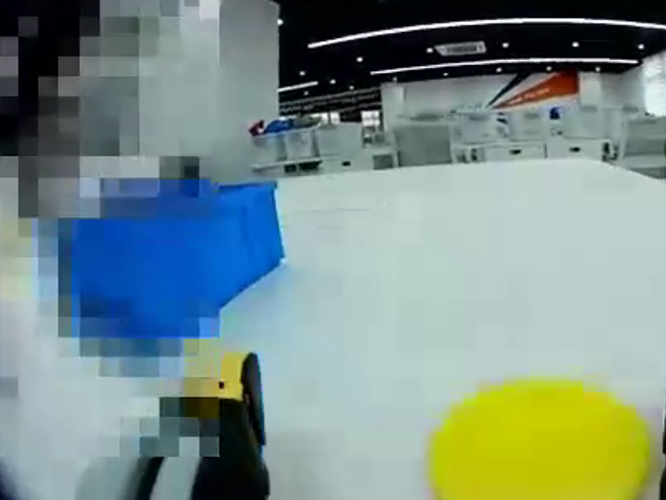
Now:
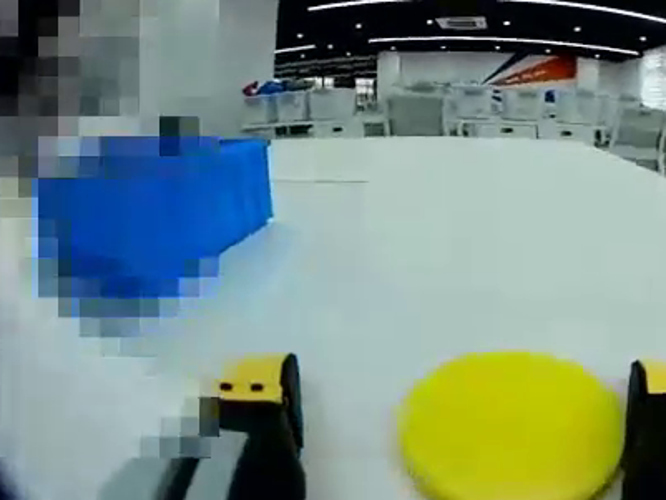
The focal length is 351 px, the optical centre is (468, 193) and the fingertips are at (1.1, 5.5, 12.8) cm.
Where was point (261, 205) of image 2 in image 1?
[272, 247]
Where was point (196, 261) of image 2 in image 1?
[212, 303]
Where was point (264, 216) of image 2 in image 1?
[276, 258]
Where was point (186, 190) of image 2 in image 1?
[196, 232]
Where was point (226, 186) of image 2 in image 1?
[235, 230]
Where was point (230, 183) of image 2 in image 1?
[238, 226]
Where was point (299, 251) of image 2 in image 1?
[312, 288]
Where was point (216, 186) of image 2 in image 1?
[225, 230]
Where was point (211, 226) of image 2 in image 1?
[222, 268]
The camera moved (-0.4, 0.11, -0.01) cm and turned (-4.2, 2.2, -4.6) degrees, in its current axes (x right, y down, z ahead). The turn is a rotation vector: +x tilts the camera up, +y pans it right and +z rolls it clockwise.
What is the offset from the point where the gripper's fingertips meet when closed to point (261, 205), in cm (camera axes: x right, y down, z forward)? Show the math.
Match in image 1: (272, 247)
Lens distortion: too large to triangulate
Depth by eye ≈ 25.4 cm
Right of the camera ≈ -17.1 cm
Down from the camera ≈ 0.9 cm
From the fingertips = (right, down, depth) − fingertips = (-17.1, 0.9, 25.4) − (1.1, 5.5, 12.8) = (-18.2, -4.6, 12.6) cm
Between the fingers? no
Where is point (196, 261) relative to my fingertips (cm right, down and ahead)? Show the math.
Match in image 1: (212, 303)
Lens distortion: too large to triangulate
Depth by eye ≈ 17.4 cm
Right of the camera ≈ -17.6 cm
Down from the camera ≈ 4.4 cm
From the fingertips = (right, down, depth) − fingertips = (-17.6, 4.4, 17.4) − (1.1, 5.5, 12.8) = (-18.7, -1.1, 4.6) cm
Between the fingers? no
